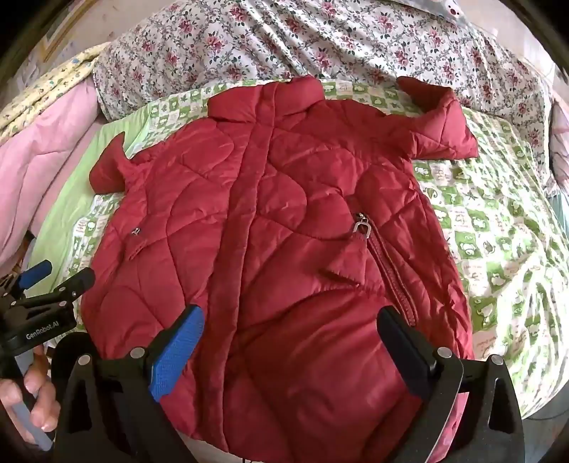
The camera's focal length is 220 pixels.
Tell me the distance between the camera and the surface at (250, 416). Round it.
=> roughly 13 centimetres
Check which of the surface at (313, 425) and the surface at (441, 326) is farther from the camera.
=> the surface at (441, 326)
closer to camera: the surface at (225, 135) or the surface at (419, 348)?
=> the surface at (419, 348)
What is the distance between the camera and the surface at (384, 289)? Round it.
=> roughly 17 centimetres
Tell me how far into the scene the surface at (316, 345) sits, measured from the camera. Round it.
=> roughly 15 centimetres
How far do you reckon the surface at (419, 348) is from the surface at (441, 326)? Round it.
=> roughly 10 centimetres
